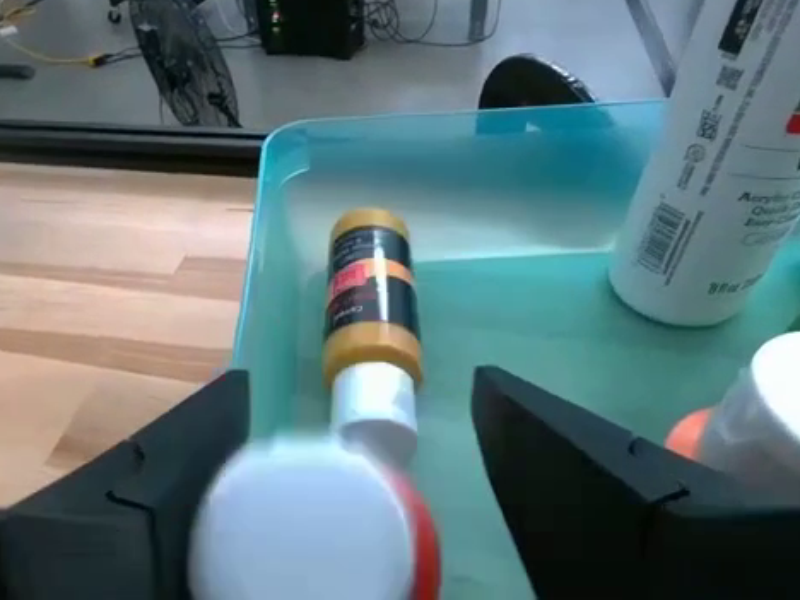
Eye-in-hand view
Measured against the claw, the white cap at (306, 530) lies left.
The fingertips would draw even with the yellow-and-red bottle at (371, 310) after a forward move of 7.8 cm.
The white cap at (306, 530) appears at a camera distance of 6.2 cm.
